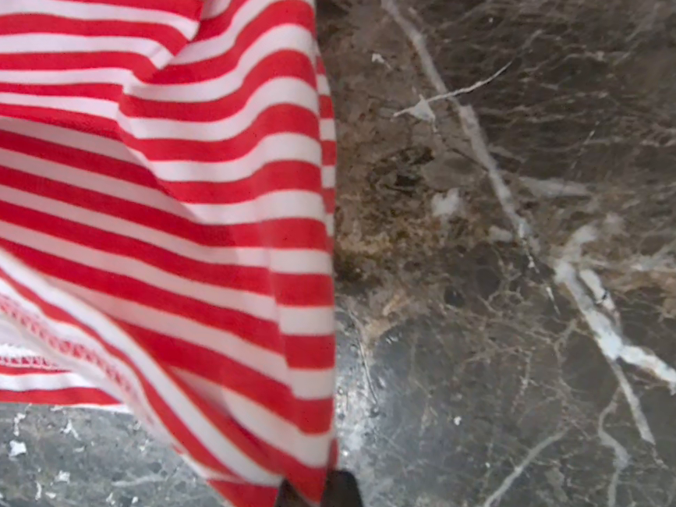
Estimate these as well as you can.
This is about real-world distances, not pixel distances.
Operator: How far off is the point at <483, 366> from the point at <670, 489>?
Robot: 0.073 m
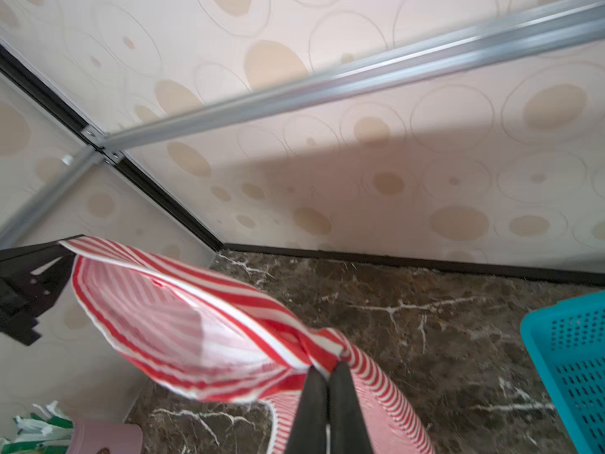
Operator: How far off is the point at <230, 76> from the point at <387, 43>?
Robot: 0.241 m
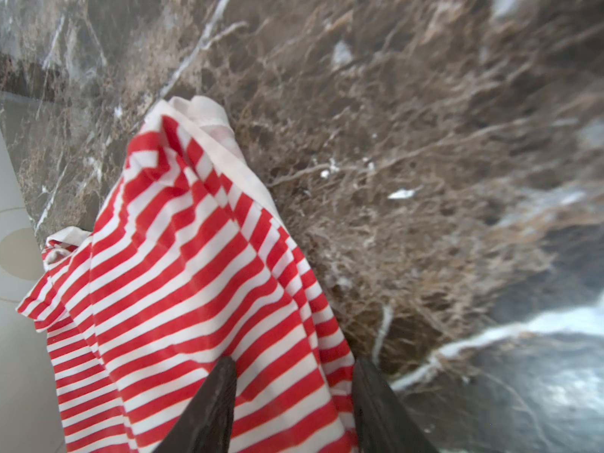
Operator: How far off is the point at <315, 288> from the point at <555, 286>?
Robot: 0.069 m
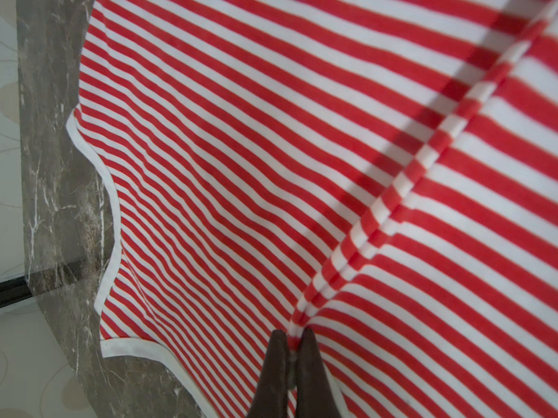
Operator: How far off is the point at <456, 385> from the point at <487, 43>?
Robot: 0.109 m
